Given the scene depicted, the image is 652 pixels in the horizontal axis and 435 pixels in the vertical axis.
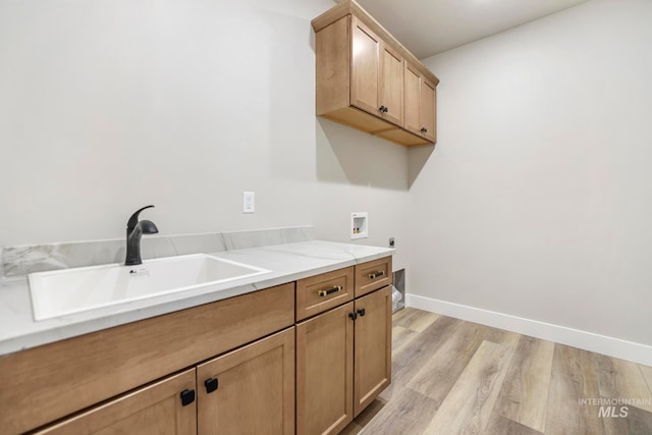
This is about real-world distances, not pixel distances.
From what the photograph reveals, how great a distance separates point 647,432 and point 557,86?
2225mm

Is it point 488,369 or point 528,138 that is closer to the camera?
point 488,369

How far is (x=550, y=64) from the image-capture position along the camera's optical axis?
223 cm

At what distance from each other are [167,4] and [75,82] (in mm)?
548

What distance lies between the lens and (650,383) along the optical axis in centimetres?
172

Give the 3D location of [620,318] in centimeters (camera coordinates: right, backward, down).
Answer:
(209, -202, 71)

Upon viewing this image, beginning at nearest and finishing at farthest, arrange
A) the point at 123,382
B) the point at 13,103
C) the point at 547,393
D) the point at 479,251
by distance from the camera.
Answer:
the point at 123,382 → the point at 13,103 → the point at 547,393 → the point at 479,251

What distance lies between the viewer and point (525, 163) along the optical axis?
236 centimetres

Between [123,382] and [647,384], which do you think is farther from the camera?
[647,384]

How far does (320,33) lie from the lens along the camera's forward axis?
1902mm

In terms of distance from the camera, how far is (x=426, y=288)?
293 centimetres

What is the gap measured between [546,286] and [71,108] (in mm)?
3136

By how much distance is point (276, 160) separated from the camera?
1711 mm

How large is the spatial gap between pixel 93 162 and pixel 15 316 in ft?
2.25

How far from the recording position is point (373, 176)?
2512 mm

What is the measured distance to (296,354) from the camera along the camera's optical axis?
104 cm

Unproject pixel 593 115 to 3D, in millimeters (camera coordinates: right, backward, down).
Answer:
(1950, -2080, -743)

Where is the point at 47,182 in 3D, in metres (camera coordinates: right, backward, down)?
(-0.98, -1.00, -0.12)

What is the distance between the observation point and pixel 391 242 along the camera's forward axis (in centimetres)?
273

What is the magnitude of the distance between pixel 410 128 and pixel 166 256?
201 centimetres

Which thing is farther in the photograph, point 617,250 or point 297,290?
point 617,250

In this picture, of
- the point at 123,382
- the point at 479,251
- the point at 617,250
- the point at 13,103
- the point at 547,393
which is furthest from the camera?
the point at 479,251

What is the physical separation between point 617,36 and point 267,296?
114 inches
